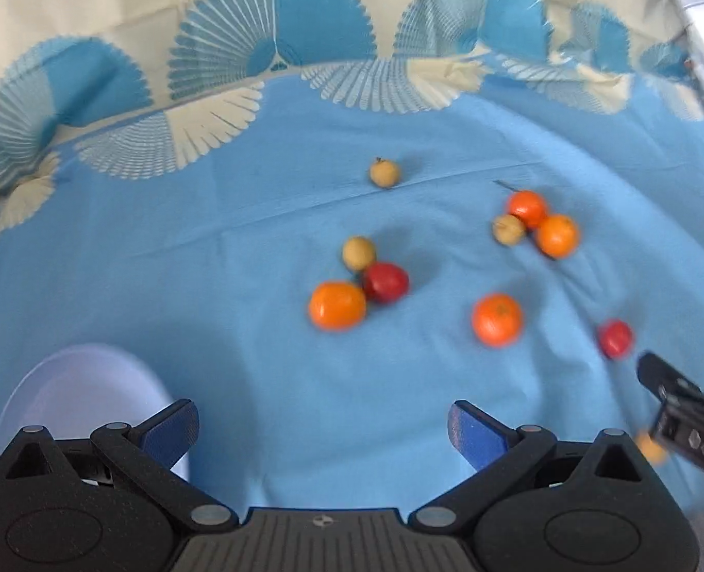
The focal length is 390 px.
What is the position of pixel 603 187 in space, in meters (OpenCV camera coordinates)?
(0.267, -0.107, 0.334)

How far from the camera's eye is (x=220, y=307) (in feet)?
0.944

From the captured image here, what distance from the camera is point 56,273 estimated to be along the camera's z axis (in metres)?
0.306

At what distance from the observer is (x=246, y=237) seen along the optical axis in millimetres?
321

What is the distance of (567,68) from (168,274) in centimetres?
62.4

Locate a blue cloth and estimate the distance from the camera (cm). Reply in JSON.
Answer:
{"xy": [234, 358], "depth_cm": 26.6}

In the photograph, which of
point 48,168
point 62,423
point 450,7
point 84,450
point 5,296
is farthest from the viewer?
point 450,7

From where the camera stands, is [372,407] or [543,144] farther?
[543,144]

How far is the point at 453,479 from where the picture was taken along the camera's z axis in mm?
216

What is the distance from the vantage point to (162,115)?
0.394 metres

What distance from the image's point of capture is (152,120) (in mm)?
393

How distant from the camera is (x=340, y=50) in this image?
43.8 cm

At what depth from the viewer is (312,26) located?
403 millimetres

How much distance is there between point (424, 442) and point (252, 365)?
13.0 centimetres

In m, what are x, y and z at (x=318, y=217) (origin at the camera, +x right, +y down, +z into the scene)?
(-0.029, -0.060, 0.330)

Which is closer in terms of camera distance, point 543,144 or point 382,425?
point 382,425

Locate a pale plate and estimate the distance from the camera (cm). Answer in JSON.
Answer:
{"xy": [79, 389], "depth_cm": 23.9}

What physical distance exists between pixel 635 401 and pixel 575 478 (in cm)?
25.1

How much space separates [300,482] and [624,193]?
0.404 meters
